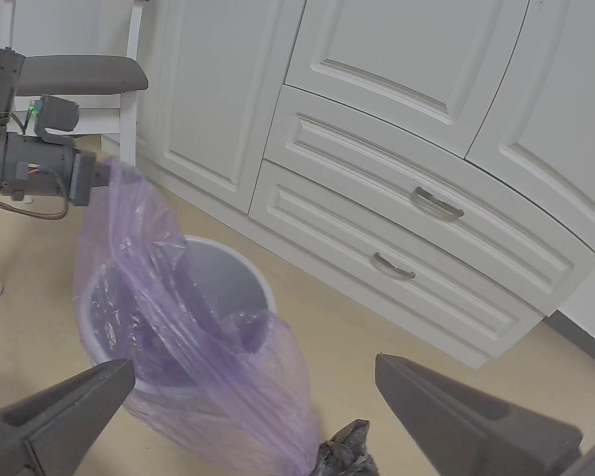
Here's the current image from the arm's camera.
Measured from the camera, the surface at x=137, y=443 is 12 inches away.
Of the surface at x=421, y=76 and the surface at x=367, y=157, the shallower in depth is the surface at x=421, y=76.
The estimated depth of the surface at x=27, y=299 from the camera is 14 inches.
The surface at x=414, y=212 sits 21 inches from the camera.
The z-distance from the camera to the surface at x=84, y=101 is 11 inches.
